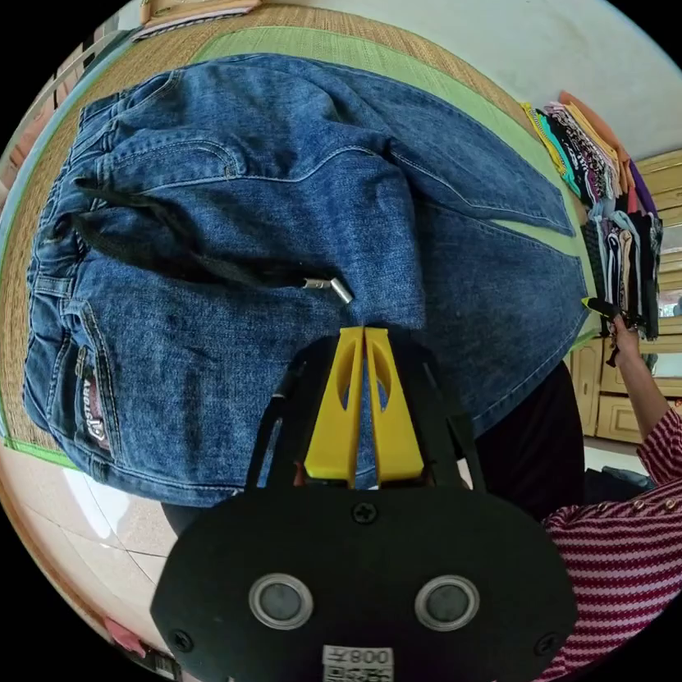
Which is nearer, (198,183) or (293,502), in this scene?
(293,502)

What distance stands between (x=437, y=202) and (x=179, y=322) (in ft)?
0.922

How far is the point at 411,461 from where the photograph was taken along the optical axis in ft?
0.206

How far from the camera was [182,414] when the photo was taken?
135mm

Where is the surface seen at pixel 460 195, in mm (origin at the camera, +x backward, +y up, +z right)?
(-235, 188, 149)

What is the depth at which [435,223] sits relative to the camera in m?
0.223

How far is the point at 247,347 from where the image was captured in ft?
0.510

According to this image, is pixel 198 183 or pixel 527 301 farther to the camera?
pixel 527 301

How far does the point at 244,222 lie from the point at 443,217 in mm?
211

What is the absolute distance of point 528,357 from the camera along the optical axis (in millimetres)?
259

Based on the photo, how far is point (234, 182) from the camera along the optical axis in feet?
0.514

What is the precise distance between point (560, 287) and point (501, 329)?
10.26 inches

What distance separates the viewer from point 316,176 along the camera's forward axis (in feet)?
0.573

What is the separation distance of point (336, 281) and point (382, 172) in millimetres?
105

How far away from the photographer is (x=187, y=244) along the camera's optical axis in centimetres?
14.4

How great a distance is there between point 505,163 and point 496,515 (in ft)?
1.772

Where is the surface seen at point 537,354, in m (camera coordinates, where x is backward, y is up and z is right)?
(-0.267, -0.021, 0.293)

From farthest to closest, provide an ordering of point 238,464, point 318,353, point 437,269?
point 437,269
point 238,464
point 318,353

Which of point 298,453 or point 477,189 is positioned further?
point 477,189

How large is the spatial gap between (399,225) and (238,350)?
15.6 cm

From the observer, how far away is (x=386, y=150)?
172 millimetres

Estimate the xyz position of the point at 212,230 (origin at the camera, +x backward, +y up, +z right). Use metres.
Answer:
(-0.151, 0.083, -0.100)

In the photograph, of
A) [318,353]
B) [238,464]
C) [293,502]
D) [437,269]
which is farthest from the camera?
[437,269]
